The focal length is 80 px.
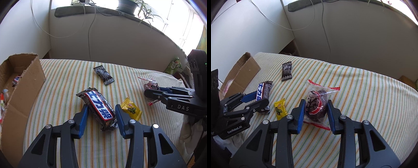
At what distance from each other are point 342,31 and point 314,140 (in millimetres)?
502

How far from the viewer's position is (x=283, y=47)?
0.549 m

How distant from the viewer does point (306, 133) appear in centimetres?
11.1

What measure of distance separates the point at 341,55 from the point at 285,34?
1.488ft

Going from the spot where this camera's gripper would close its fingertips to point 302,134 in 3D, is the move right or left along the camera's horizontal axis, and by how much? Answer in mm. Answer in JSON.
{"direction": "left", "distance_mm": 23}

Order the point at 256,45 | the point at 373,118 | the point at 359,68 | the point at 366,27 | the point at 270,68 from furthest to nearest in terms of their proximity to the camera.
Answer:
the point at 359,68
the point at 256,45
the point at 366,27
the point at 270,68
the point at 373,118

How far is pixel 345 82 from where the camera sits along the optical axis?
0.146 meters

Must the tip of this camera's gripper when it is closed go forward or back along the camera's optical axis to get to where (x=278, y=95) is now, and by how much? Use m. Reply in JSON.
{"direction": "forward", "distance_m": 0.032}

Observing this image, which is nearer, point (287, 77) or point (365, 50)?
point (287, 77)

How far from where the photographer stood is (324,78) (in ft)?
0.528

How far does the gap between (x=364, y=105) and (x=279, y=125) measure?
129mm

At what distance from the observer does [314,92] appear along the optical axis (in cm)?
10.9

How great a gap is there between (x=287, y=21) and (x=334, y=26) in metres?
0.371

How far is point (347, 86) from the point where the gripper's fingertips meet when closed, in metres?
0.066

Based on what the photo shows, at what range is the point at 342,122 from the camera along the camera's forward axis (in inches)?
2.69

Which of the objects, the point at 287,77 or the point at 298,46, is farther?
the point at 298,46

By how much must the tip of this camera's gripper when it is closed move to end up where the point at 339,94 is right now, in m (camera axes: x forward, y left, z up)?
(0.007, -0.042, 0.013)

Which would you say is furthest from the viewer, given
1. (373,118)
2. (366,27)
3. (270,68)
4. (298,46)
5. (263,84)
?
(298,46)

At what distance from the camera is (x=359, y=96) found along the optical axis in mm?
124

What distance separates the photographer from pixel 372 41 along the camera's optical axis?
32.6 cm

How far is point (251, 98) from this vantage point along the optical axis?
0.473ft

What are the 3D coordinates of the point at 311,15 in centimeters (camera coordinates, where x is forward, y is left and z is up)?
(36.8, 2.3, 41.0)

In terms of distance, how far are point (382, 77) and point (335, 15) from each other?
0.397m

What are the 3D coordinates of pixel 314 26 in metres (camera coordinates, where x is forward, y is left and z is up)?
(0.433, 0.007, 0.360)

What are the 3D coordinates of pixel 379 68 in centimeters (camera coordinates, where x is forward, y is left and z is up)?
(43.2, -46.3, 9.8)

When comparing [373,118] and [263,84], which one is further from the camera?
[263,84]

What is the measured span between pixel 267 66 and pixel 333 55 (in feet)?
1.542
